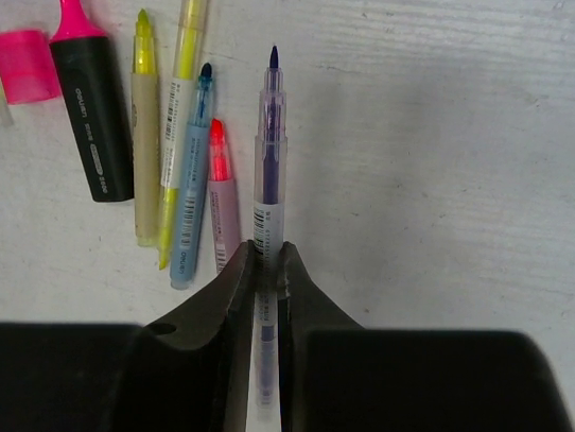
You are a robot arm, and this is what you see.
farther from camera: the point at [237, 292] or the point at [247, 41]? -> The point at [247, 41].
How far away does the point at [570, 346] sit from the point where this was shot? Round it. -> Approximately 0.17 m.
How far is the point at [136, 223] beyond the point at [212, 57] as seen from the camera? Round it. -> Approximately 0.03 m.
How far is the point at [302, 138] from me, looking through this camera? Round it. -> Approximately 0.17 m.
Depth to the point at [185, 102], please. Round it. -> Approximately 0.17 m.
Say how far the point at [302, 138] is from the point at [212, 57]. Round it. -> Approximately 0.05 m.
